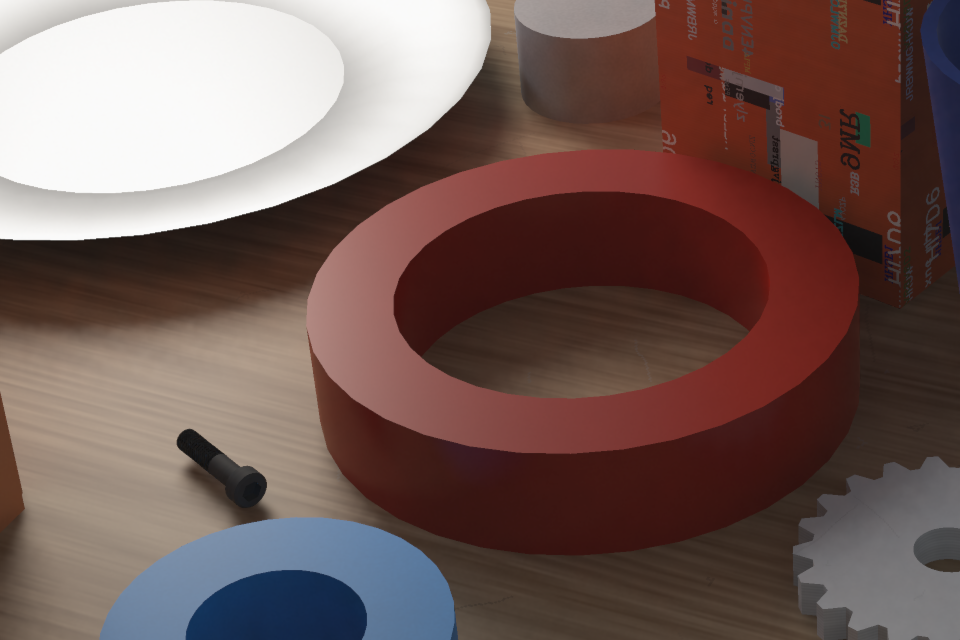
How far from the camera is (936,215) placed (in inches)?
22.68

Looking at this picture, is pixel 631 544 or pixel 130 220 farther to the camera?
pixel 130 220

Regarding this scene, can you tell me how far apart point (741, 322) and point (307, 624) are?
13.0cm

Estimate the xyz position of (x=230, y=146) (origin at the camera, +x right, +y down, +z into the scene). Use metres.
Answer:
(-0.059, -0.041, 0.653)

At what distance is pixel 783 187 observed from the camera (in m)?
0.578

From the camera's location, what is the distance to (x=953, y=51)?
532 mm

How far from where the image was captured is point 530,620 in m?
0.504

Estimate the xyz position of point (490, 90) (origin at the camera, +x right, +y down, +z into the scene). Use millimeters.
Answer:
(3, -56, 674)

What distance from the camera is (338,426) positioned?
539 millimetres

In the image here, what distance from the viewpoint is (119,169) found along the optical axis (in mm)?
649

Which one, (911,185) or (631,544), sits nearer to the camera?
(631,544)

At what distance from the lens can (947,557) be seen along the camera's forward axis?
508mm

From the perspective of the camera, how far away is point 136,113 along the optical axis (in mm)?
671

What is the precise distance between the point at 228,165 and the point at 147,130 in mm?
29

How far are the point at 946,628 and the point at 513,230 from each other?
14.8 centimetres

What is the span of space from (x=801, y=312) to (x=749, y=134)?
60 mm

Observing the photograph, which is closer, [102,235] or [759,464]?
[759,464]
